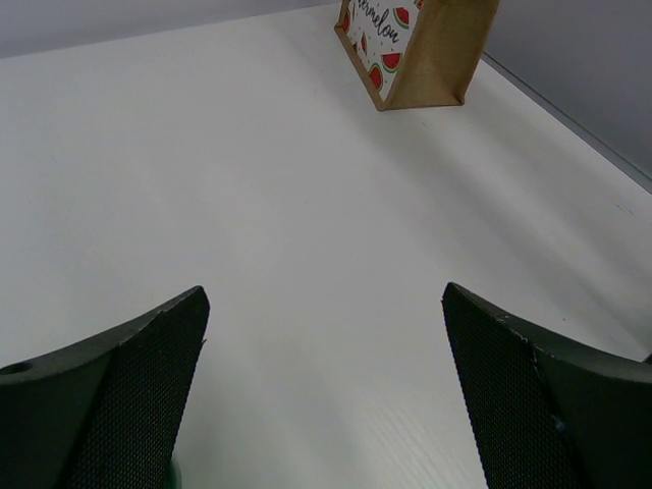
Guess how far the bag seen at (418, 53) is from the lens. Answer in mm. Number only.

489

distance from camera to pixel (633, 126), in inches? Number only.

23.8

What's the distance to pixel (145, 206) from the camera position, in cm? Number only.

39.7

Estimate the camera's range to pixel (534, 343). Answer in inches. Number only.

3.5

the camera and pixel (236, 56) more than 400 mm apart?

Yes

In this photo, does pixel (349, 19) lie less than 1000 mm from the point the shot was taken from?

Yes

